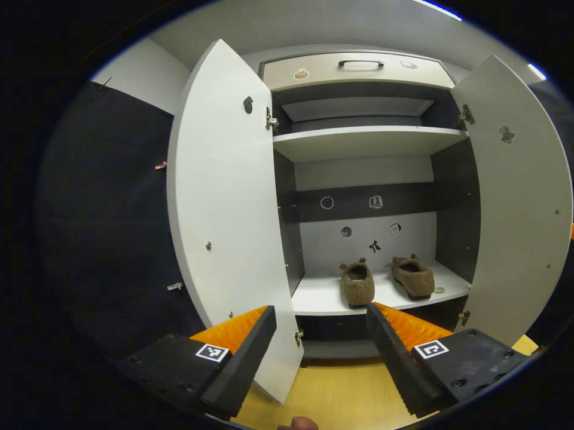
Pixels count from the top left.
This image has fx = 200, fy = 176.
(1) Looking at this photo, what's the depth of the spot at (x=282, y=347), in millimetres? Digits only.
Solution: 298
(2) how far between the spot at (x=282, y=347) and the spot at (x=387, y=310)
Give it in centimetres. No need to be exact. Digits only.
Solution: 31
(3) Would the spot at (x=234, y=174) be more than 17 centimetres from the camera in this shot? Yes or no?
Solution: Yes
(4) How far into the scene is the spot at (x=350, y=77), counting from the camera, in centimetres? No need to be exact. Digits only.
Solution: 33
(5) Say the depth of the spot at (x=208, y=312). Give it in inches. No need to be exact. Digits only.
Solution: 6
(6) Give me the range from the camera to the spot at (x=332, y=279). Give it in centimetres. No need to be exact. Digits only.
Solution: 57
